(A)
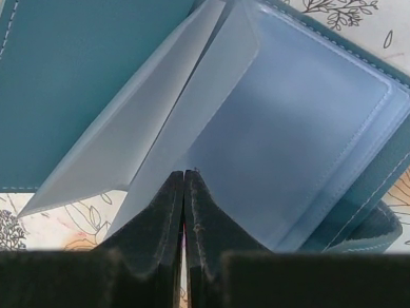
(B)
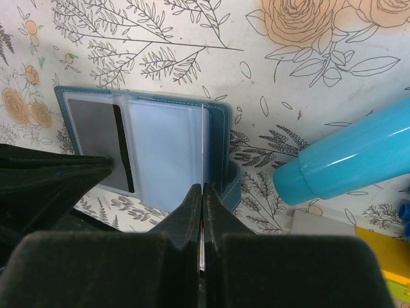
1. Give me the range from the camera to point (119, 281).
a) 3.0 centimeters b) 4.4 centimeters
a) 3.0 centimeters
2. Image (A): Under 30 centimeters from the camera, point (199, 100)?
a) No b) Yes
b) Yes
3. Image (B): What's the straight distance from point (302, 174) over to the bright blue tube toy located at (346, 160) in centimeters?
2.2 centimeters.
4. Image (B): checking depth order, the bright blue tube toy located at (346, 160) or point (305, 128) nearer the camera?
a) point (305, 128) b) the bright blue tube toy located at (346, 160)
b) the bright blue tube toy located at (346, 160)
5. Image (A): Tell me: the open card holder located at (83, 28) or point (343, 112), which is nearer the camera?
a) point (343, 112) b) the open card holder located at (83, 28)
b) the open card holder located at (83, 28)
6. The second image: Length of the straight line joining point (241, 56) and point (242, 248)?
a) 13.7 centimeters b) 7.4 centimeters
a) 13.7 centimeters
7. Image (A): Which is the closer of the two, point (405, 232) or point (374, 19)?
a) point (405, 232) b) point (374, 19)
b) point (374, 19)
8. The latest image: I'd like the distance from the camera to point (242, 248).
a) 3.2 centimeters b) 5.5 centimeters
a) 3.2 centimeters
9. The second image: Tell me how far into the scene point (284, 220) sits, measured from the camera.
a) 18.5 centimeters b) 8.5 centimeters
a) 18.5 centimeters
